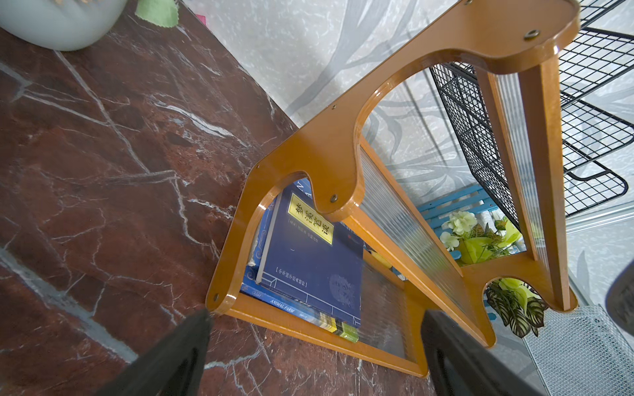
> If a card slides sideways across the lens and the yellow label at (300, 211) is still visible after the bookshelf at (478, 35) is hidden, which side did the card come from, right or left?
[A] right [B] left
A
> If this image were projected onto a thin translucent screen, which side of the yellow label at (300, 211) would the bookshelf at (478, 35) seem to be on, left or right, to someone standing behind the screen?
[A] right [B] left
B
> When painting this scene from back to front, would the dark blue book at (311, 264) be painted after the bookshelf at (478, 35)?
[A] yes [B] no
B
